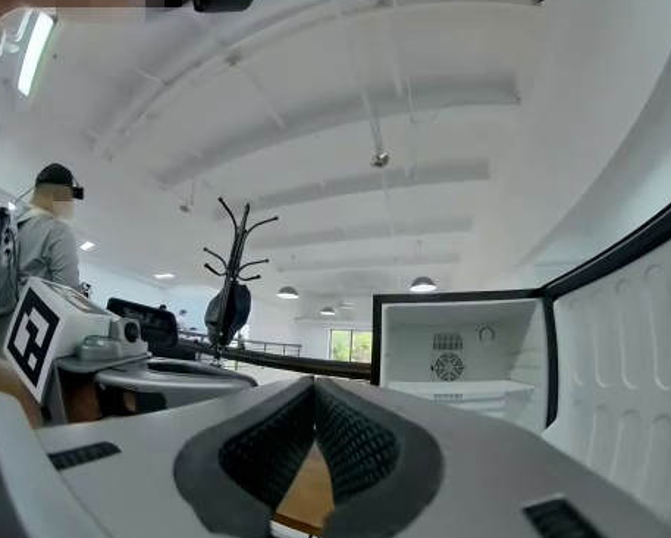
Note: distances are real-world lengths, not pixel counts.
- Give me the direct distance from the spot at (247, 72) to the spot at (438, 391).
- The estimated distance from the spot at (438, 391) to the spot at (247, 72) is 3.503 meters.
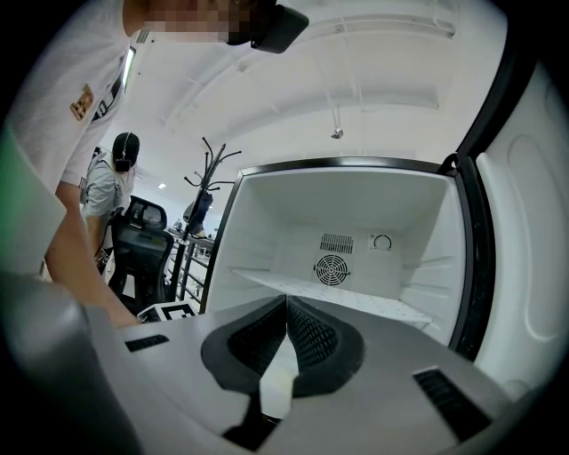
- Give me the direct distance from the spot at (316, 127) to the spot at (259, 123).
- The estimated distance from the spot at (259, 123) to the spot at (316, 127) is 1.338 meters.
